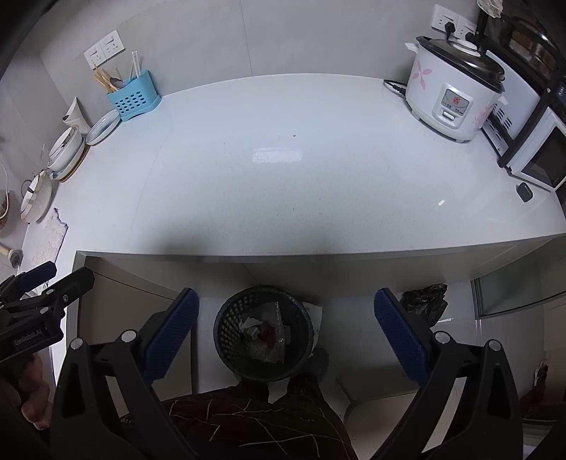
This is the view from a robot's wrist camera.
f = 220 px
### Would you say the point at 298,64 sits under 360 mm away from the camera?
No

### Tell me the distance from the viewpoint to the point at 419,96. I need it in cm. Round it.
37 cm

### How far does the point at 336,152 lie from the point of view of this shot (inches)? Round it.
15 in

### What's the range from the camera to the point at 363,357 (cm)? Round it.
94 cm

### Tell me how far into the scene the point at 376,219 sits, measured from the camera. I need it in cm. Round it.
32 cm

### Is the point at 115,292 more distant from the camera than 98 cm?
No

